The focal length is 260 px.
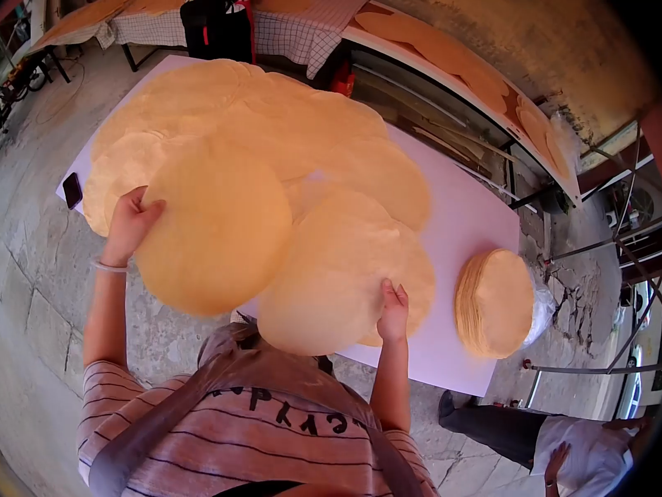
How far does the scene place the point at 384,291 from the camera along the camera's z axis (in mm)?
455

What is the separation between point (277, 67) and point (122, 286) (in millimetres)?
1866

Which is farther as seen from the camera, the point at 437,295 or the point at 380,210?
the point at 437,295

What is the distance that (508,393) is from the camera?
5.286 feet

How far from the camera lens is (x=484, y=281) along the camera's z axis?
2.218 feet

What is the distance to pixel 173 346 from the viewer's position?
3.722 feet

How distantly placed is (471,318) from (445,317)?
0.423 feet

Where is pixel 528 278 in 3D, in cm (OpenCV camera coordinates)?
(74.6, 10.9, 73.9)

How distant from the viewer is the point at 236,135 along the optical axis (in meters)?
0.693

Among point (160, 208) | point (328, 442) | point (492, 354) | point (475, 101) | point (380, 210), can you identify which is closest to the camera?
point (328, 442)

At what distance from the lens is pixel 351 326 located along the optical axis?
1.494 ft

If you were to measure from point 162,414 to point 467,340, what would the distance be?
809 millimetres

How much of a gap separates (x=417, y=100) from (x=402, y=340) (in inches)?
85.33

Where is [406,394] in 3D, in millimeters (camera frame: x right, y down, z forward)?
(145, 267, 401)

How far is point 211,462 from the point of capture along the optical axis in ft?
0.423

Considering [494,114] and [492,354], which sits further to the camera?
[494,114]

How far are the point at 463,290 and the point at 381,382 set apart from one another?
0.467 metres

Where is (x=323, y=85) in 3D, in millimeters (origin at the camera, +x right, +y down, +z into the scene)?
(-24, -1018, 1365)

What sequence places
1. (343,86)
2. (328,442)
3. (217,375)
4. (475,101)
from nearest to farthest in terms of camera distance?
(328,442) → (217,375) → (475,101) → (343,86)

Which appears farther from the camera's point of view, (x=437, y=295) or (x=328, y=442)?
(x=437, y=295)

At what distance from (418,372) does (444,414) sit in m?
1.116

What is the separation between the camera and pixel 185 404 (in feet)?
0.600

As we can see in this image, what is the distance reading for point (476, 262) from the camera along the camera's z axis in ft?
2.428
